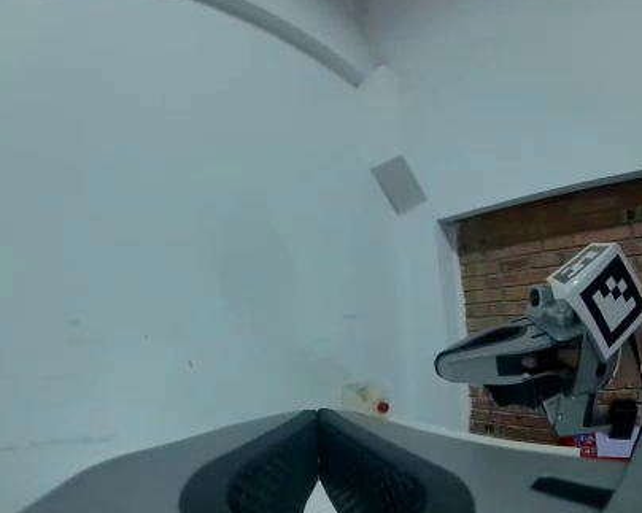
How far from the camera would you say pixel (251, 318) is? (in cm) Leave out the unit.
53.3
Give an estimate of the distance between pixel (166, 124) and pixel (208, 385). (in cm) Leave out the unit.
60.5
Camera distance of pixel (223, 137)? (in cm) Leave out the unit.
58.6
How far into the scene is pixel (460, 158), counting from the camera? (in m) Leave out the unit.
0.943
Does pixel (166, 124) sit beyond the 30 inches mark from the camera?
No.
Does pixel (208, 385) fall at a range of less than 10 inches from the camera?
No.
